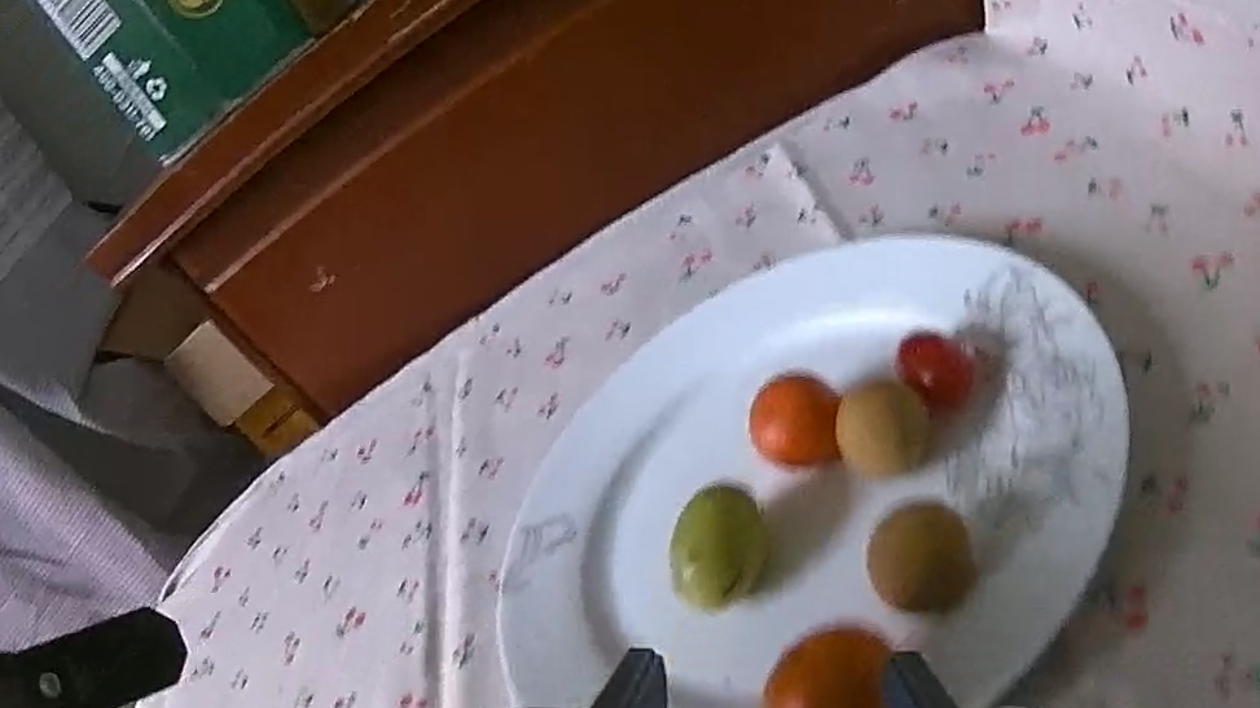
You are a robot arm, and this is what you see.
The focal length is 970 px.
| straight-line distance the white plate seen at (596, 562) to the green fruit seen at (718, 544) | 6.5 centimeters |
